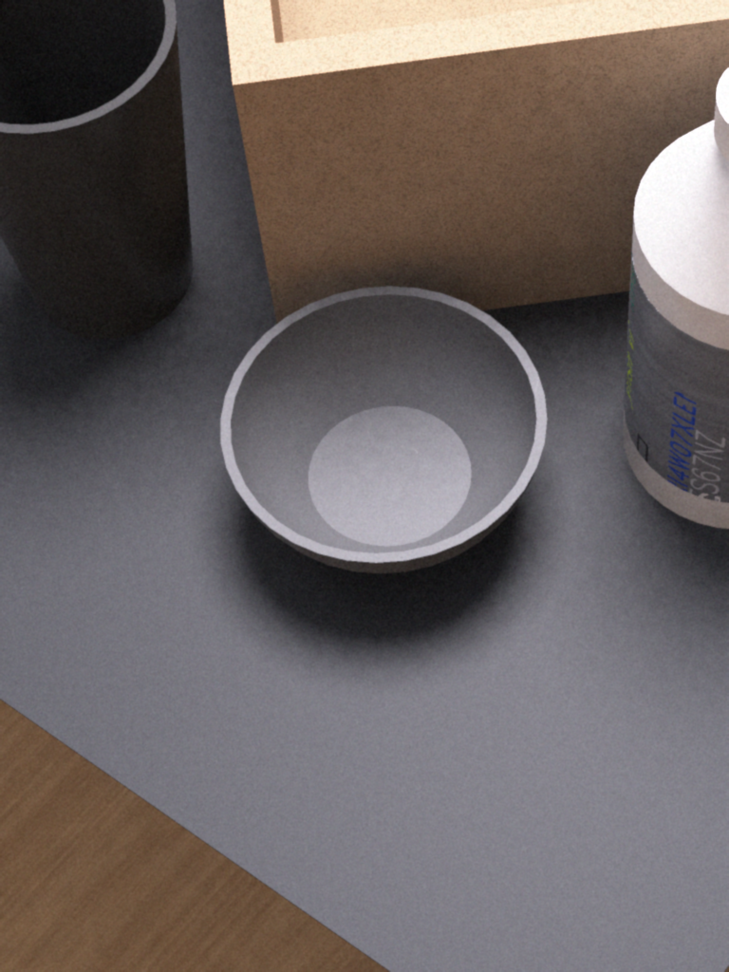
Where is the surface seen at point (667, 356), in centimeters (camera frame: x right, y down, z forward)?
(8.2, -3.5, 59.6)

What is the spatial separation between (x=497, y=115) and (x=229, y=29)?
79mm

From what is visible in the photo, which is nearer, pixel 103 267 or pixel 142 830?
pixel 103 267

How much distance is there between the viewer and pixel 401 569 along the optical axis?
624mm

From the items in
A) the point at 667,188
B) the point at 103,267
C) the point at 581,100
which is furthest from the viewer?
the point at 103,267

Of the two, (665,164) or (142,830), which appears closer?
(665,164)

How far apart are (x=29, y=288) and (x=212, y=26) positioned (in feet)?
0.436

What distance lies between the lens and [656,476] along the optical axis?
651 mm

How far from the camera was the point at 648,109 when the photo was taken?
24.68 inches

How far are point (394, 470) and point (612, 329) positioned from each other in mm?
86

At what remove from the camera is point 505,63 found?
0.604m

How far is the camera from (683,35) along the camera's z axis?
602 mm

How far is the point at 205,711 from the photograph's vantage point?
2.087ft

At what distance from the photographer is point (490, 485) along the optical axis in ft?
2.156

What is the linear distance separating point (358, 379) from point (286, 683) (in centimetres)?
10.1

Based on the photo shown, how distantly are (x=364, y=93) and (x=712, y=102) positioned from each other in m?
0.101

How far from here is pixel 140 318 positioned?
2.296 ft

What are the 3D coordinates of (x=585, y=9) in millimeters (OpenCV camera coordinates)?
(60, -130, 604)

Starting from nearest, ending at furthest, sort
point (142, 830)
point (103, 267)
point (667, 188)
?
point (667, 188), point (103, 267), point (142, 830)

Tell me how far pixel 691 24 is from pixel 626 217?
8.3cm

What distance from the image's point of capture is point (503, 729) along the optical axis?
0.626m

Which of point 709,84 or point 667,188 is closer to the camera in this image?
point 667,188

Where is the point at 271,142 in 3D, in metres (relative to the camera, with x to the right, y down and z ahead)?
(-0.026, -0.096, 0.621)
